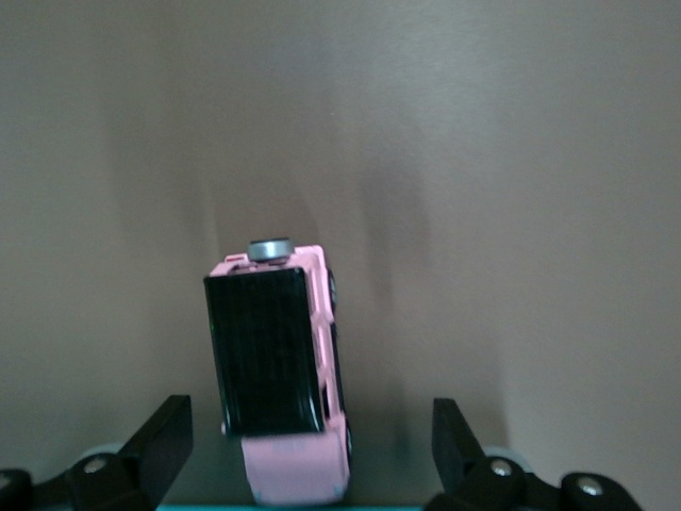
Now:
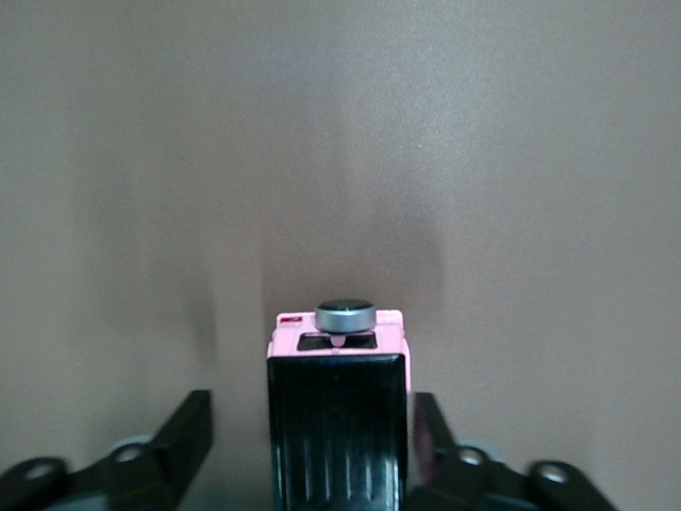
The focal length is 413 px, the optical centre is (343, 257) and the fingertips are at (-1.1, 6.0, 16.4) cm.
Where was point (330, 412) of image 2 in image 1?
[250, 314]
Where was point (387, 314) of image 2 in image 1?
[311, 250]
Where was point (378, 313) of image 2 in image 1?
[302, 248]
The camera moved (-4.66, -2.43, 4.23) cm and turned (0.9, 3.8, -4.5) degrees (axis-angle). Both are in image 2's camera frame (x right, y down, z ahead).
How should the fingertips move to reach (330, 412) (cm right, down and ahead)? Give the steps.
Same point in image 1: (250, 314)
Lens distortion: small
With the camera's turn undone = (250, 314) rotated by (-0.9, -3.8, 4.5) degrees = (216, 313)
Parallax in x = 216 - 330 = -114 px
Pixels from centre = 216 - 343 = -127 px
Depth = (focal length * move right - pixels from centre * move ahead) / parallax = (413 * (-4.66) - (-127) * 4.23) / (-114) = (-1924.58 - (-537.21)) / (-114) = -1387.37 / (-114) = 12.2 cm
Right of the camera = (x - centre x) * depth / focal length = (330 - 343) * 12.2 / 413 = -0.4 cm
Down from the camera = (y - centre y) * depth / focal length = (412 - 257) * 12.2 / 413 = 4.6 cm
From the fingertips = (right, down, depth) - fingertips = (-0.4, 4.6, 12.2) - (-1.1, 6.0, 16.4) = (0.7, -1.4, -4.2) cm
Between the fingers? no
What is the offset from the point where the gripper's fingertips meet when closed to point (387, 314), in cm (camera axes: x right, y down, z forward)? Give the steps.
Same point in image 1: (311, 250)
Lens distortion: small
With the camera's turn undone = (311, 250) rotated by (-0.9, -3.8, 4.5) degrees = (284, 253)
Parallax in x = 284 - 387 = -103 px
Pixels from centre = 284 - 343 = -59 px
Depth = (focal length * move right - pixels from centre * move ahead) / parallax = (413 * (-4.66) - (-59) * 4.23) / (-103) = (-1924.58 - (-249.57)) / (-103) = -1675.01 / (-103) = 16.3 cm
Right of the camera = (x - centre x) * depth / focal length = (387 - 343) * 16.3 / 413 = 1.7 cm
Down from the camera = (y - centre y) * depth / focal length = (314 - 257) * 16.3 / 413 = 2.2 cm
From the fingertips = (right, down, depth) - fingertips = (1.7, 2.2, 16.3) - (-1.1, 6.0, 16.4) = (2.8, -3.8, -0.1) cm
Between the fingers? no
